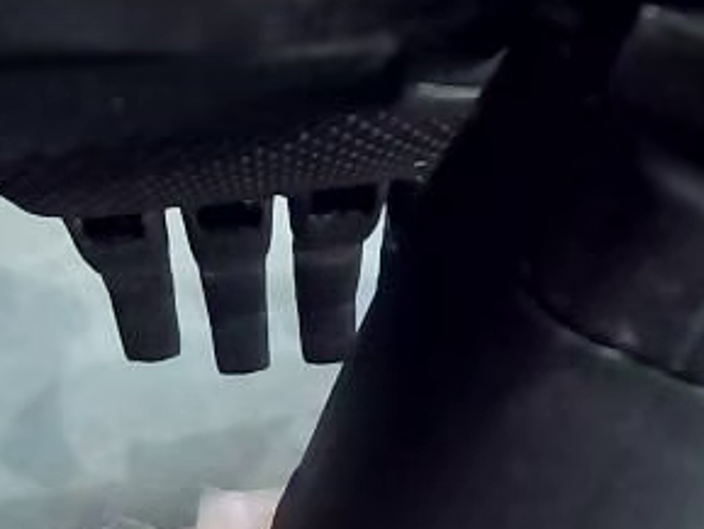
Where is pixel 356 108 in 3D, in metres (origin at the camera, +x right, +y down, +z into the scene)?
(0.000, -0.013, 0.069)

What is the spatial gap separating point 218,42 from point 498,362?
31 mm

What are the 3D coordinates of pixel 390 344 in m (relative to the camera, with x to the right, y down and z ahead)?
(0.003, 0.007, 0.061)

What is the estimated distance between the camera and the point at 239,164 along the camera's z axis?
79mm

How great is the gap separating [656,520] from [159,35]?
52mm

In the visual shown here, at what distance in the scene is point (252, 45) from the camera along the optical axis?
0.191 feet

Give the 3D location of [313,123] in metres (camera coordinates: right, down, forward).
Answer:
(-0.004, -0.013, 0.071)

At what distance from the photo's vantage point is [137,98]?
0.06 m

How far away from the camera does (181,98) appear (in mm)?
64

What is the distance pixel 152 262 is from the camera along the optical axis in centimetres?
13.3

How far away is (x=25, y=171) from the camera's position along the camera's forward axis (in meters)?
0.07

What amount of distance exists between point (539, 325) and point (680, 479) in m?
0.02

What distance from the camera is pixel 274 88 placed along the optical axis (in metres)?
0.06

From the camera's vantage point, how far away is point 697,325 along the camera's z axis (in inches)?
1.98

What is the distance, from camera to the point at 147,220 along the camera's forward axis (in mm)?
117

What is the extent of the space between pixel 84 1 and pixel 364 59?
0.068ft
